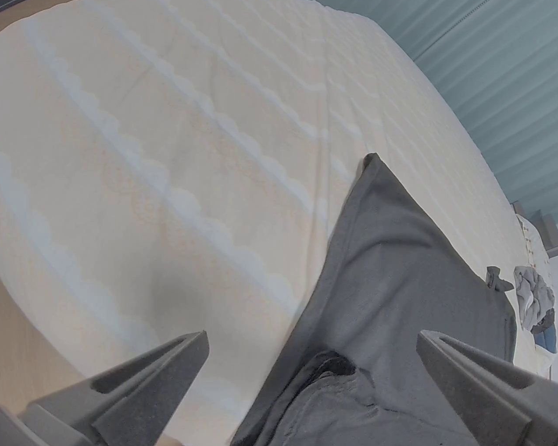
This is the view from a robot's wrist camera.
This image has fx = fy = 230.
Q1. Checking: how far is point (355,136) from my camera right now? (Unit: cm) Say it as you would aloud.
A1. Twenty-seven centimetres

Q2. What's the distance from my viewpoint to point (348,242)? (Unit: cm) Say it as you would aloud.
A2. Nineteen centimetres

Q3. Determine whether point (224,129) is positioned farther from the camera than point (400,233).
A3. No

